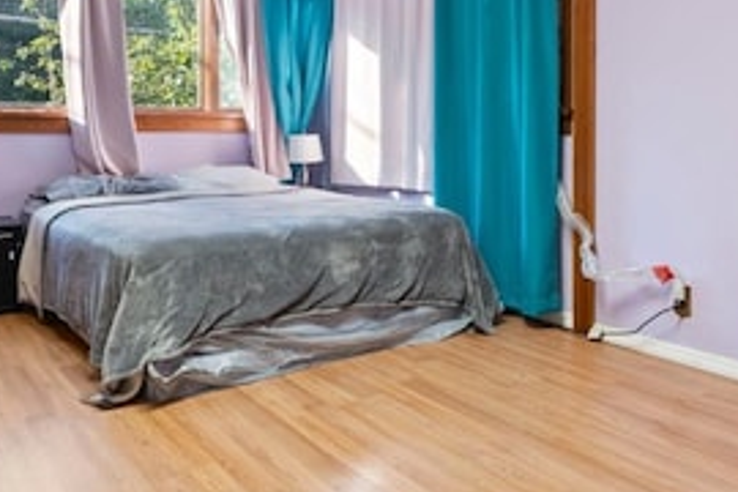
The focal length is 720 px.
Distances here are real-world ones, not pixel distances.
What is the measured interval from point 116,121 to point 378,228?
6.33ft

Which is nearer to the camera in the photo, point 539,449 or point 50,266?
point 539,449

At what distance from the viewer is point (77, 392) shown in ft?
9.01

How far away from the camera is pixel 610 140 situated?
322cm

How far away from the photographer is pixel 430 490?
2013 millimetres

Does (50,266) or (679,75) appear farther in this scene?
(50,266)

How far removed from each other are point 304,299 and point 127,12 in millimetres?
2500

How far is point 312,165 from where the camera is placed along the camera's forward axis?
5.19m

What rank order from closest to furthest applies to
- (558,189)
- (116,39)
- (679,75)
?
1. (679,75)
2. (558,189)
3. (116,39)

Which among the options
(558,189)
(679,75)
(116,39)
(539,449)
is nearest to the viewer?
(539,449)

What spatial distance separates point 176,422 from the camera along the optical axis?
2493 mm

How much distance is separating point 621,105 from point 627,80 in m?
0.11

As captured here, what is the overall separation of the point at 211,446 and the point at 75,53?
281 centimetres

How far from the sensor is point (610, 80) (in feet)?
10.4

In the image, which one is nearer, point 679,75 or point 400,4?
point 679,75

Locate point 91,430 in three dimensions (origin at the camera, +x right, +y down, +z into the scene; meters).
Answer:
(-0.87, 0.56, 2.43)

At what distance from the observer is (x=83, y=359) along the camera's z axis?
3.13 metres

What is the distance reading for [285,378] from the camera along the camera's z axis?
288 cm

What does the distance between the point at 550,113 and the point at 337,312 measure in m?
1.39

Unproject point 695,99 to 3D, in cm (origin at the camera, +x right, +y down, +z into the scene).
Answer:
(134, -61, 285)

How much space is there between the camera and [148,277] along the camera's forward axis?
270cm

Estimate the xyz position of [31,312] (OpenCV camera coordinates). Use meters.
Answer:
(-1.72, 0.31, 3.87)

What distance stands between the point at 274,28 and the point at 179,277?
2.59 metres
